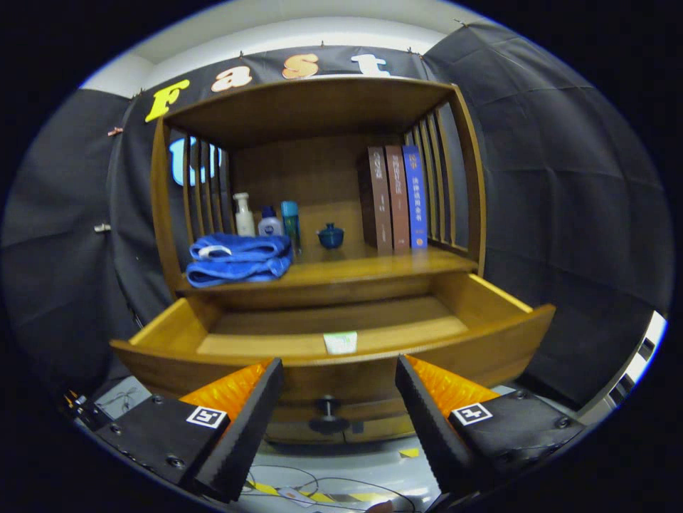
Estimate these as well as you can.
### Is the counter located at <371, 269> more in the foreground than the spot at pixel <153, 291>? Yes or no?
yes

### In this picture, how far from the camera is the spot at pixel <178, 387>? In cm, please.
16.3 cm

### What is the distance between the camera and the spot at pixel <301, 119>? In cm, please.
45.1 cm

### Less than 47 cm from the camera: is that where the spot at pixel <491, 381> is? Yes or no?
yes

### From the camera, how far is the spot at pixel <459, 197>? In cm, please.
83.9 cm

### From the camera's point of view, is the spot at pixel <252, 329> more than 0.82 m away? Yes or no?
no

